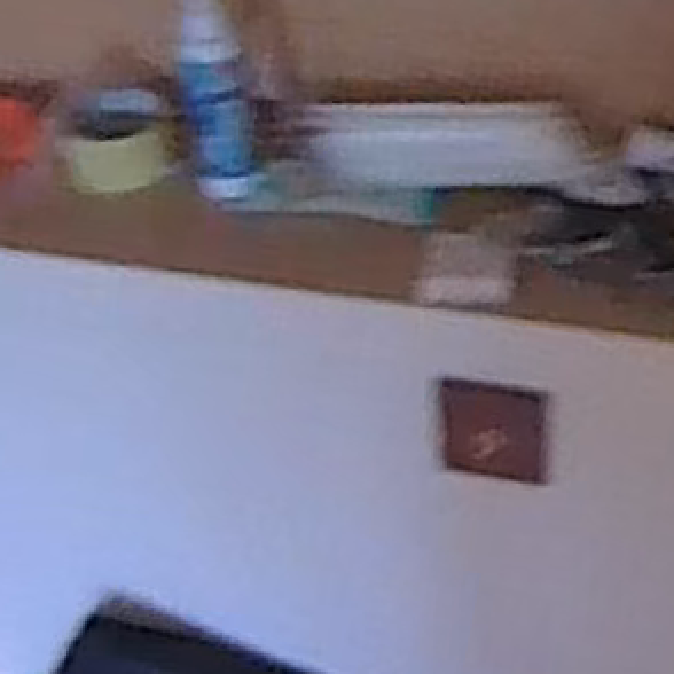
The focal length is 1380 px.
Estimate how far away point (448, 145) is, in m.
1.049
